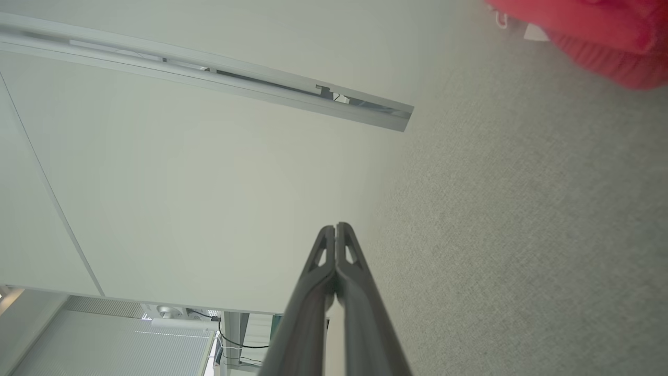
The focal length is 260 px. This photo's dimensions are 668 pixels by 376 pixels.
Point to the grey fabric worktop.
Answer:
[522,235]

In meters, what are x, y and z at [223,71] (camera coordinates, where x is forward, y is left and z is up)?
(0.629, 0.273, 0.338)

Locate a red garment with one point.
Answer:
[600,31]

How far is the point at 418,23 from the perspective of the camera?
0.55 metres

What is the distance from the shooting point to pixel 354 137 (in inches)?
27.47

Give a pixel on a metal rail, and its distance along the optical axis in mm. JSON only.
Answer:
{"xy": [235, 84], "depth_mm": 635}

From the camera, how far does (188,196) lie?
2.579 ft

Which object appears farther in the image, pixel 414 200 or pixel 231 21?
pixel 231 21

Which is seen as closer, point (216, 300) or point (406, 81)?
point (406, 81)

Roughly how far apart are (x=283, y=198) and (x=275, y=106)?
0.881 feet

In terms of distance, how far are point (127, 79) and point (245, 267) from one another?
2.121 ft

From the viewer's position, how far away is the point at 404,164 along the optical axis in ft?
1.22

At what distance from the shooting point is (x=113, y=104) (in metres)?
0.63

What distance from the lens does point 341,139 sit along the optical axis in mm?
701

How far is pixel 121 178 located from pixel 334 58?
0.69m

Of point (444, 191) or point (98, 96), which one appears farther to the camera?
point (98, 96)

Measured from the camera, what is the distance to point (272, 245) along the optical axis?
0.89 m

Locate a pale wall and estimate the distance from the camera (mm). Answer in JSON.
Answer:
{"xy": [183, 198], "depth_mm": 789}

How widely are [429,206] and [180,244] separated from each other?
0.87 m

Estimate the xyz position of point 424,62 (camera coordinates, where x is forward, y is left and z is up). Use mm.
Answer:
(595, -208, 340)

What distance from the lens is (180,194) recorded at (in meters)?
0.78
